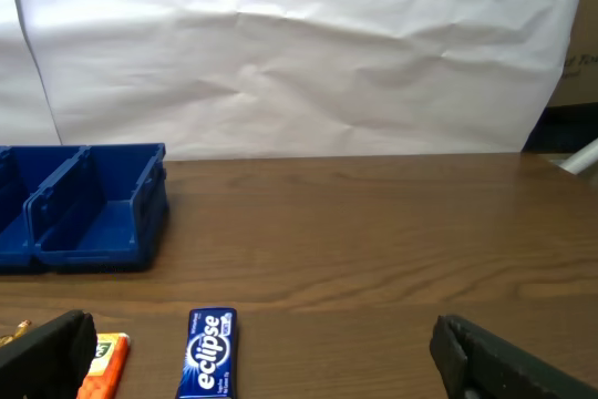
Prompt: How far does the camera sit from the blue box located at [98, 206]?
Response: 18.1in

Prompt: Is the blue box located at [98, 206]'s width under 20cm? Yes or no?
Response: yes

